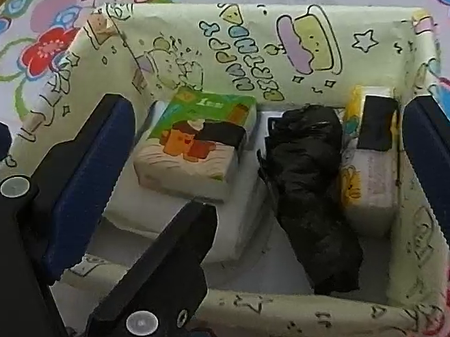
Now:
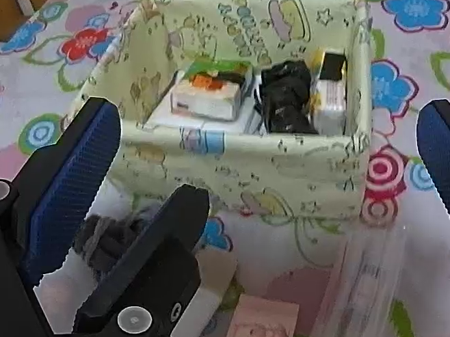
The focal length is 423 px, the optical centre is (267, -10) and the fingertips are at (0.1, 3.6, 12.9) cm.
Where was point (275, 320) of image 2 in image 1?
out of view
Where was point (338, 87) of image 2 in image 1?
[386, 164]
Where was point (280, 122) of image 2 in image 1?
[295, 207]
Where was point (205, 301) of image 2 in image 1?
out of view
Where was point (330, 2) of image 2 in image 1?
[374, 19]
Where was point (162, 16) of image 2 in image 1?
[122, 36]
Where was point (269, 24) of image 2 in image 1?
[279, 51]
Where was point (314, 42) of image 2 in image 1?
[348, 75]
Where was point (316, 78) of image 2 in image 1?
[351, 141]
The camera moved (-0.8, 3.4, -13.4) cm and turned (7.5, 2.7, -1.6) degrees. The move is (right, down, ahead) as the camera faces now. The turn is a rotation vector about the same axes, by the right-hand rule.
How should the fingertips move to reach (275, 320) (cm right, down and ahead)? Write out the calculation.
In image 1: out of view, so can't triangulate
Depth ≈ 20.2 cm
Right of the camera ≈ 0.5 cm
Down from the camera ≈ 20.4 cm
Offset = (right, down, depth) − fingertips = (0.5, 20.4, 20.2) − (0.1, 3.6, 12.9) = (0.4, 16.8, 7.3) cm
Would the fingertips close on that exact spot? no
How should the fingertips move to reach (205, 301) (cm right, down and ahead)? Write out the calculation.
In image 1: out of view, so can't triangulate
Depth ≈ 21.3 cm
Right of the camera ≈ -4.0 cm
Down from the camera ≈ 19.8 cm
Offset = (right, down, depth) − fingertips = (-4.0, 19.8, 21.3) − (0.1, 3.6, 12.9) = (-4.1, 16.2, 8.4) cm
Would the fingertips close on that exact spot? no
